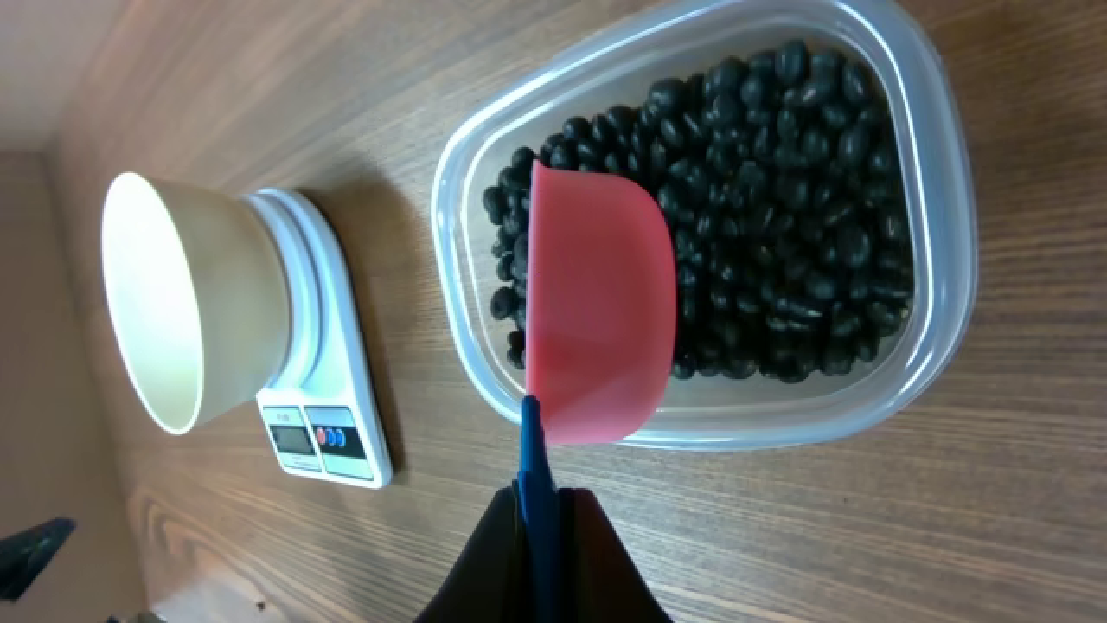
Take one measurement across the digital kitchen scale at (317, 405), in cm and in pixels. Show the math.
Real size ≈ 21.7 cm
Edges: (269, 189), (334, 482)
Size in pixels = √((334 − 269)² + (482 − 189)²) = 300 px
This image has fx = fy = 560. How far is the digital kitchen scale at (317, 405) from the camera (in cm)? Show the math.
Distance = focal length × real size ÷ size in pixels = 560 × 21.7 ÷ 300 = 40.5 cm
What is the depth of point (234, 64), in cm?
44.6
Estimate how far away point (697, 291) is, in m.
0.180
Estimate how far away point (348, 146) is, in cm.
36.6
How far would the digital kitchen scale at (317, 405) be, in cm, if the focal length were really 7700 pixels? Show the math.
Distance = focal length × real size ÷ size in pixels = 7700 × 21.7 ÷ 300 = 557.0 cm
